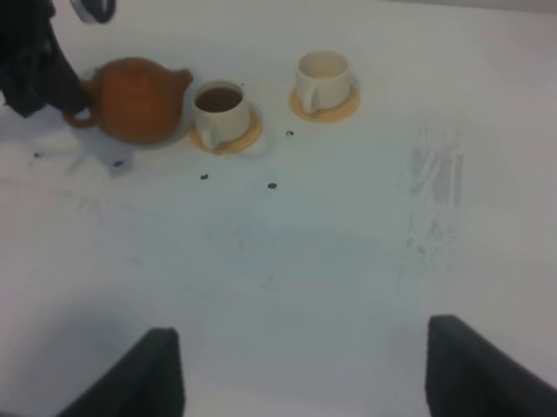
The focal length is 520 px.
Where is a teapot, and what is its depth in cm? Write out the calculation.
Position in the image: (134, 97)
Edges: (124, 140), (145, 59)
Size in the image = sqrt((145 - 124)^2 + (140 - 59)^2) = 84 px
Actual size: about 8.0 cm
Depth = focal length * actual size / size in the image = 520 * 8.0 / 84 = 49.5 cm
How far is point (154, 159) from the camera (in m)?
0.520
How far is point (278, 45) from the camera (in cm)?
64.0
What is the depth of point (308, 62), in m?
0.541
